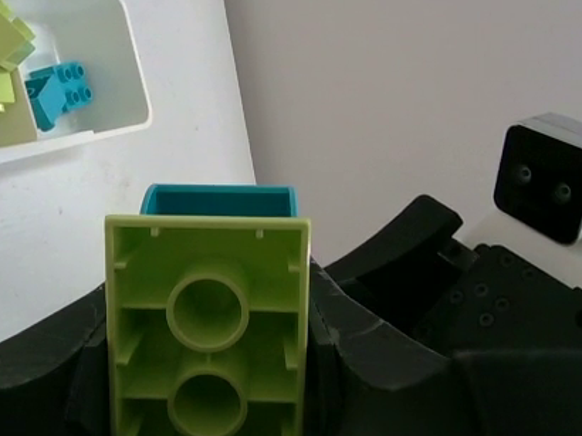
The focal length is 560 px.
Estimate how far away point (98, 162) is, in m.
0.432
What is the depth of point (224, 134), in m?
0.708
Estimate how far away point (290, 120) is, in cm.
82.4
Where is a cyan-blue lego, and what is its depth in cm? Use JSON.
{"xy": [165, 199], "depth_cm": 12.1}
